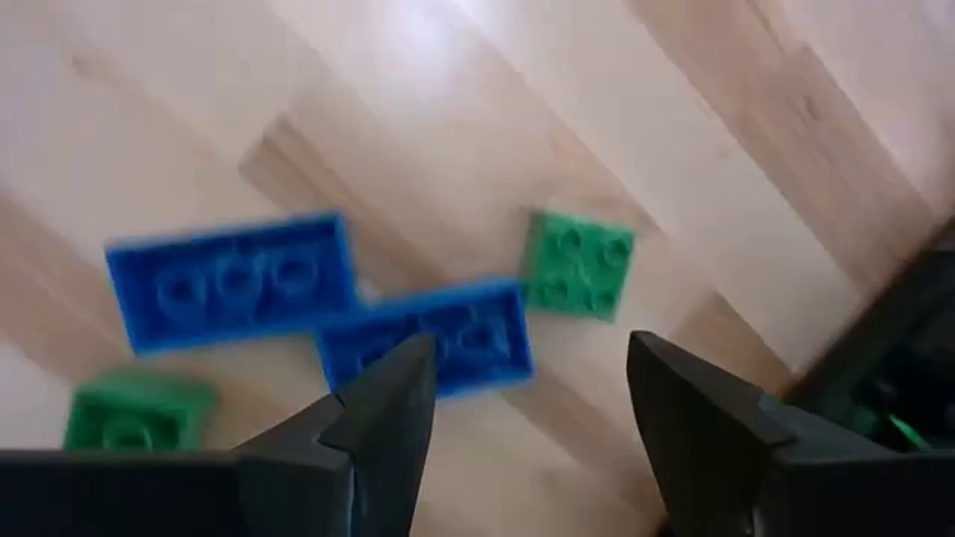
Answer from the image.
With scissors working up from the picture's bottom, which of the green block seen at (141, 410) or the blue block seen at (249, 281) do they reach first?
the green block
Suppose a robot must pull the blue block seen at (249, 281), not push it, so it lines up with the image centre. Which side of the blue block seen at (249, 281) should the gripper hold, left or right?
right
